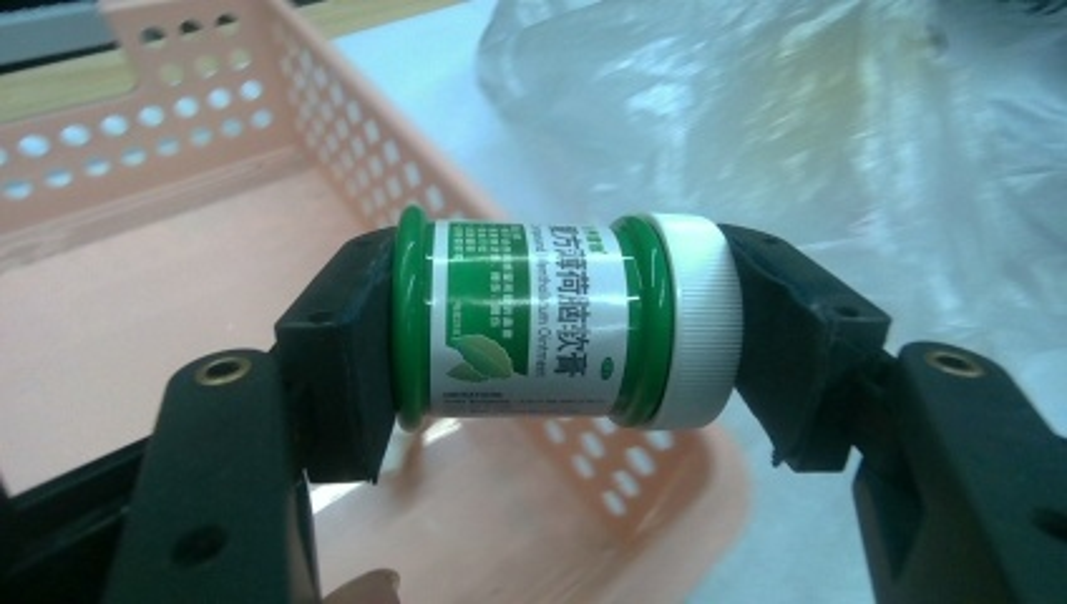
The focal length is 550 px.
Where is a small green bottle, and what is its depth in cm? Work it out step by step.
Pixel: (562, 320)
Edges: (393, 318), (741, 318)
Size in pixels = 741 - 393 = 348 px
Physical size: about 5.1 cm
Distance = focal length * physical size / size in pixels = 550 * 5.1 / 348 = 8.1 cm
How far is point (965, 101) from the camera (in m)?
0.378
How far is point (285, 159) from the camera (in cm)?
29.2
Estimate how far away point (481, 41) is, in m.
0.394
